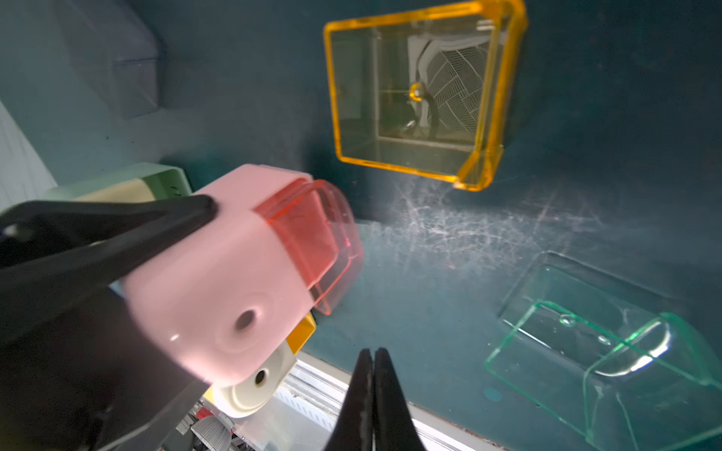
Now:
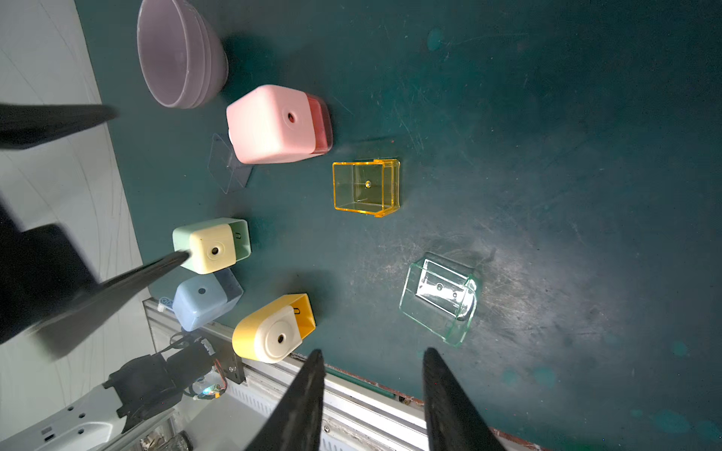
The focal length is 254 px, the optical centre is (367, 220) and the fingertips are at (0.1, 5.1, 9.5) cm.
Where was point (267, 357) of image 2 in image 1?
[238, 411]
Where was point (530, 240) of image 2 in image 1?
out of view
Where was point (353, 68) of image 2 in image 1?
out of view
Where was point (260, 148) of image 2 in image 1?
out of view
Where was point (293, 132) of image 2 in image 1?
out of view
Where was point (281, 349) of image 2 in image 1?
[260, 395]
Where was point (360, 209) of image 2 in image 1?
[398, 163]
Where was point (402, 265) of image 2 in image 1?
[483, 269]
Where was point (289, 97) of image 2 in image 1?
out of view
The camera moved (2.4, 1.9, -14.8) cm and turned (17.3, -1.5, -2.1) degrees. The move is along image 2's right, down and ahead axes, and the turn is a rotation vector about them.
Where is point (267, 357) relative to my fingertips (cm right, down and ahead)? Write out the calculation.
In image 1: (238, 411)
Lens distortion: small
Corrected for the turn = (238, 411) rotated by (-17.3, 1.5, 2.1) degrees = (191, 560)
Disparity in y = 560 - 357 = 203 px
Pixels from centre = 560 - 220 = 340 px
Depth = (focal length · move down - pixels from centre · move ahead) / disparity = (254 · 1.9 - 340 · (-14.8)) / 203 = (482.6 - (-5032)) / 203 = 5514.6 / 203 = 27.2 cm
Right of the camera ≈ -10.7 cm
Down from the camera ≈ 13.8 cm
From the fingertips = (right, down, depth) - fingertips = (-10.7, 13.8, 27.2) - (0.1, 5.1, 9.5) = (-10.8, 8.7, 17.7) cm
Between the fingers? no
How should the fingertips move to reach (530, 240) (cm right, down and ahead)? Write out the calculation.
In image 1: out of view, so can't triangulate
Estimated depth ≈ 20.0 cm
Right of the camera = (x - centre x) · depth / focal length = (530 - 367) · 20.0 / 254 = 12.8 cm
Down from the camera = (y - centre y) · depth / focal length = (240 - 220) · 20.0 / 254 = 1.6 cm
From the fingertips = (right, down, depth) - fingertips = (12.8, 1.6, 20.0) - (0.1, 5.1, 9.5) = (12.7, -3.5, 10.5) cm
Between the fingers? no
